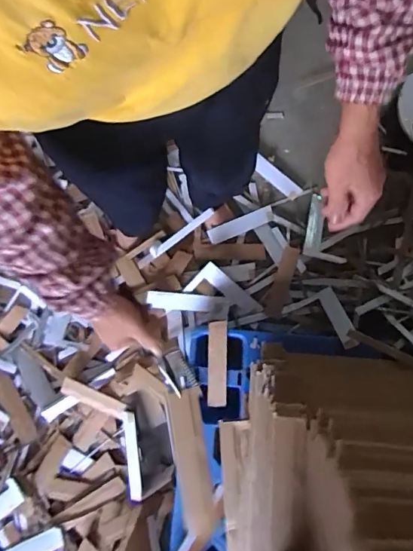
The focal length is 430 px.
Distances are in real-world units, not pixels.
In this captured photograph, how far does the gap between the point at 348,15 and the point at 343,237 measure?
33.77 inches

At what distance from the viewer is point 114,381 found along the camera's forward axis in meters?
1.135

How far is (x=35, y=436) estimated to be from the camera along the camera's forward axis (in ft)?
3.743

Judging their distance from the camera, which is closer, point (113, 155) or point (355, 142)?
point (355, 142)

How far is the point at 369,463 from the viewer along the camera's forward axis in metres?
0.358

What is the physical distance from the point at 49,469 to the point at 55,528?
124mm

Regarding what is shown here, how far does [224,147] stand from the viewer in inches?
25.13

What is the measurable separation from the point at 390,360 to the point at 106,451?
710 mm

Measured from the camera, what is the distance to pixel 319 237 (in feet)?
3.736

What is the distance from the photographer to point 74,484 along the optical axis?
3.753ft

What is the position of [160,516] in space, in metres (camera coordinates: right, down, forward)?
(-0.100, 0.546, 1.121)

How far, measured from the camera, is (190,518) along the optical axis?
0.632 meters

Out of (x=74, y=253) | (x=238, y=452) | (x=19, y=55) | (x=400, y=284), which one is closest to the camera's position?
(x=19, y=55)

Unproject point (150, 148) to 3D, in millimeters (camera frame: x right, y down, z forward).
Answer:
(-83, -194, 641)

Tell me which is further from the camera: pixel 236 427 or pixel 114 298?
pixel 236 427

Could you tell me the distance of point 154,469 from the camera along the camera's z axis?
1.135 metres

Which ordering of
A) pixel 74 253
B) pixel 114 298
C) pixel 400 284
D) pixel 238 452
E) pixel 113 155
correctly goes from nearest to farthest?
pixel 74 253, pixel 114 298, pixel 113 155, pixel 238 452, pixel 400 284

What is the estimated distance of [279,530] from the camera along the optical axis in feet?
1.792

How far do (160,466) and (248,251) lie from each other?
561mm

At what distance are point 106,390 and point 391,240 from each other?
812 mm

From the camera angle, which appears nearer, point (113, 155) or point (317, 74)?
point (113, 155)

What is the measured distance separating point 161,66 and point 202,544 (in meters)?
1.000

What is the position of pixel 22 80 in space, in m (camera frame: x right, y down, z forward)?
(-0.088, -0.095, 0.205)
